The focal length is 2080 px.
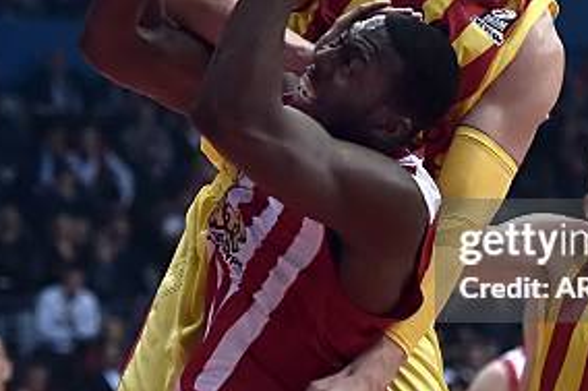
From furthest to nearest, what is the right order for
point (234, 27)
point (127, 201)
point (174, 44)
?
1. point (127, 201)
2. point (174, 44)
3. point (234, 27)

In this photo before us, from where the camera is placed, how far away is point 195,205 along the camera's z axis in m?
5.11

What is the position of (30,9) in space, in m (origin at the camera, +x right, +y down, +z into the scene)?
(-2.67, -1.89, 21.08)

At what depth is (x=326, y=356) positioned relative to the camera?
439 cm

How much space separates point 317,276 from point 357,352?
0.21 metres

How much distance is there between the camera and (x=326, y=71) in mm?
4239

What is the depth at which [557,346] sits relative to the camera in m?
5.79

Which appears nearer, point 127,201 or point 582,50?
point 127,201

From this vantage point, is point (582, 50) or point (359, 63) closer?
point (359, 63)

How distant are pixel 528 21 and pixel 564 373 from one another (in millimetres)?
1080

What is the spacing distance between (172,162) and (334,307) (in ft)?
51.8

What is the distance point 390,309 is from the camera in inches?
169

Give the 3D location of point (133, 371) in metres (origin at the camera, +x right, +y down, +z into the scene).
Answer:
(-0.38, 0.42, 4.98)

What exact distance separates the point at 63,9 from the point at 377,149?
17304mm

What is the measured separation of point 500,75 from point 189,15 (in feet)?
2.73

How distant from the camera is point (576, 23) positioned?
23453 millimetres

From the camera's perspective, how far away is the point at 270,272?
440 cm

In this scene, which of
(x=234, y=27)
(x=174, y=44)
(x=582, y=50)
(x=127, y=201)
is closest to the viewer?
(x=234, y=27)

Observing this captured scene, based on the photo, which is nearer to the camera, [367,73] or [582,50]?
[367,73]

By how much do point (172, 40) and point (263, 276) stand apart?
656 millimetres

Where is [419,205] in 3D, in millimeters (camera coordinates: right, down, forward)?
(248, 21, 4126)

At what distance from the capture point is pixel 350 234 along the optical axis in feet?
13.4

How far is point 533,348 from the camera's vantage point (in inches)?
234
